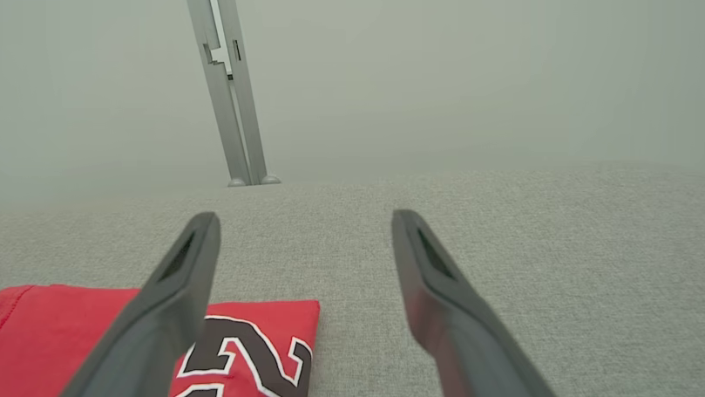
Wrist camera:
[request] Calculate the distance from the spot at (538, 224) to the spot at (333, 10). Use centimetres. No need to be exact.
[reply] around 49 centimetres
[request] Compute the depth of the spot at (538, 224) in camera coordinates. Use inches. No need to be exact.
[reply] around 15 inches
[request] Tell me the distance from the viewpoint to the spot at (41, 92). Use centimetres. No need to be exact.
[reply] around 75 centimetres
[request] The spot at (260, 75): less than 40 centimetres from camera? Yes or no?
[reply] no
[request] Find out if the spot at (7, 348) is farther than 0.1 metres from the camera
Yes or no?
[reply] yes
